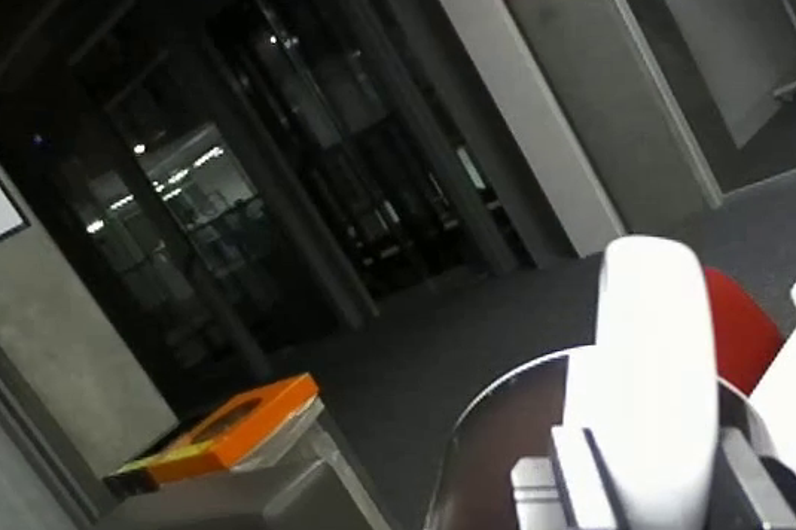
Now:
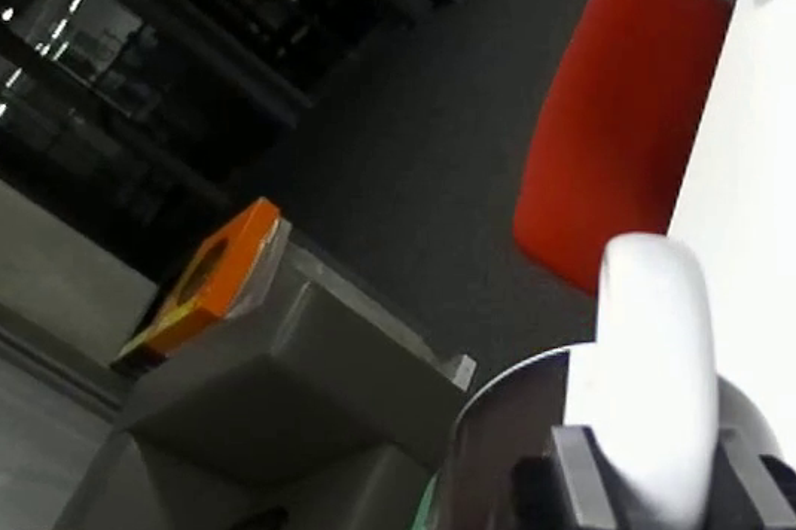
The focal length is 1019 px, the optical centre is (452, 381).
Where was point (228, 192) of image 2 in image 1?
[272, 364]
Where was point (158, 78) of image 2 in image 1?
[249, 246]
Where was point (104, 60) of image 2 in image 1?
[207, 215]
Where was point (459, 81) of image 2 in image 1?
[518, 337]
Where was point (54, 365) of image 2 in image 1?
[52, 460]
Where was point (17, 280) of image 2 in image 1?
[53, 370]
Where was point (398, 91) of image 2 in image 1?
[460, 328]
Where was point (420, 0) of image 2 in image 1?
[507, 258]
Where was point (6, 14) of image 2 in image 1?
[138, 148]
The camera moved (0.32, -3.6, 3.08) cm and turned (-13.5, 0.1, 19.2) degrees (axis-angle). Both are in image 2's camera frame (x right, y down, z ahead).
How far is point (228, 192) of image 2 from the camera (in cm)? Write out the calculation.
Same point in image 1: (272, 364)
Lens distortion: small
Corrected for the turn = (272, 364) rotated by (13.5, -0.1, -19.2) degrees = (230, 186)
Disparity in y = 186 − 192 = -6 px, too small to triangulate
Depth by eye ≈ 605.3 cm
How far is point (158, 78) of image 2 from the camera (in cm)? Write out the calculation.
Same point in image 1: (249, 246)
Lens distortion: small
Corrected for the turn = (249, 246) rotated by (13.5, -0.1, -19.2) degrees = (160, 75)
Disparity in y = 75 − 78 = -3 px, too small to triangulate
Depth by eye ≈ 541.8 cm
